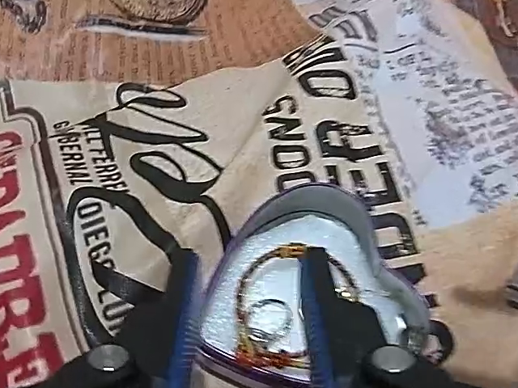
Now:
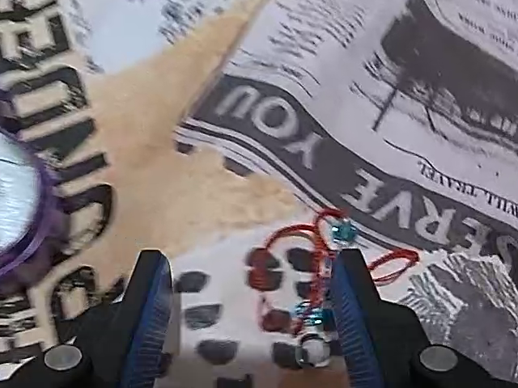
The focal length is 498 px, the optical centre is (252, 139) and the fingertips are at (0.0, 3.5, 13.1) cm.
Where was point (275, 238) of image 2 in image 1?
out of view
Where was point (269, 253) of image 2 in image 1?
out of view
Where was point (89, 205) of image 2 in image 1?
[428, 337]
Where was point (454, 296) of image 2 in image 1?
out of view
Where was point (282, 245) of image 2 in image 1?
out of view
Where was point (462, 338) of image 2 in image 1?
out of view
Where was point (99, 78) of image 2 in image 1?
[425, 230]
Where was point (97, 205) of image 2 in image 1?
[435, 338]
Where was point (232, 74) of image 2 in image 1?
out of view
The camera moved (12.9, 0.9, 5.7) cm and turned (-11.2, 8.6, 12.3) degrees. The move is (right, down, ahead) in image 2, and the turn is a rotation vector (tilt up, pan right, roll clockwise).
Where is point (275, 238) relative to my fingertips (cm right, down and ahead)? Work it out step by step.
Match in image 1: out of view, so can't triangulate
Depth by eye ≈ 15.1 cm
Right of the camera = (x - centre x) * depth / focal length = (275 - 252) * 15.1 / 498 = 0.7 cm
Down from the camera = (y - centre y) * depth / focal length = (238 - 139) * 15.1 / 498 = 3.0 cm
Offset = (right, down, depth) - fingertips = (0.7, 3.0, 15.1) - (0.0, 3.5, 13.1) = (0.7, -0.5, 2.0) cm
Between the fingers? no
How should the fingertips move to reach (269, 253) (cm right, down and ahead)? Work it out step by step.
Match in image 1: out of view, so can't triangulate
Depth by eye ≈ 14.8 cm
Right of the camera = (x - centre x) * depth / focal length = (269 - 252) * 14.8 / 498 = 0.5 cm
Down from the camera = (y - centre y) * depth / focal length = (253 - 139) * 14.8 / 498 = 3.4 cm
Offset = (right, down, depth) - fingertips = (0.5, 3.4, 14.8) - (0.0, 3.5, 13.1) = (0.5, -0.1, 1.7) cm
Between the fingers? no
